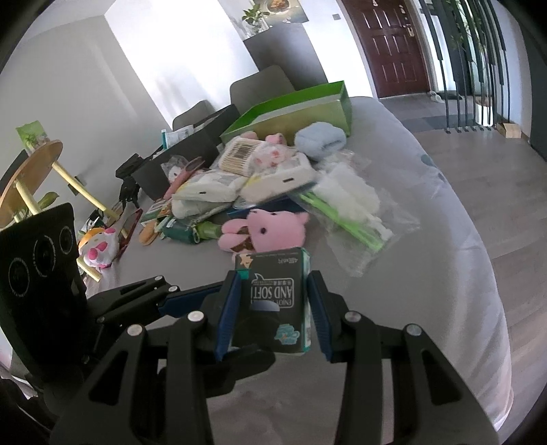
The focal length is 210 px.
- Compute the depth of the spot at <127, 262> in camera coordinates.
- Roughly 38.9 centimetres.
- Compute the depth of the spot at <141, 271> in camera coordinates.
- Roughly 33.0 centimetres.
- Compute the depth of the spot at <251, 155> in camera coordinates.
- Roughly 31.9 centimetres.
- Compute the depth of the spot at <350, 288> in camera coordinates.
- Roughly 16.0 centimetres.
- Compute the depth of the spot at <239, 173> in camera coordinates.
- Roughly 32.2 centimetres.
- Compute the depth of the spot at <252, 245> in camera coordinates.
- Roughly 21.6 centimetres.
